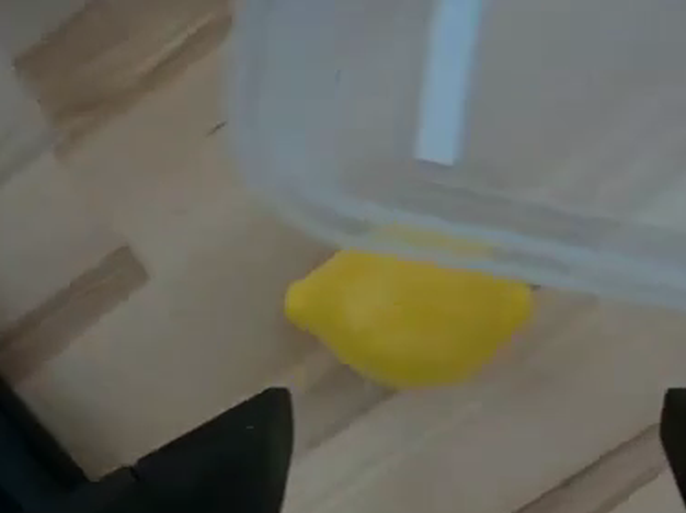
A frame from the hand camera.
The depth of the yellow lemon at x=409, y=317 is 15.0cm.
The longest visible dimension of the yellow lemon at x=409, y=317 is 6.0cm.
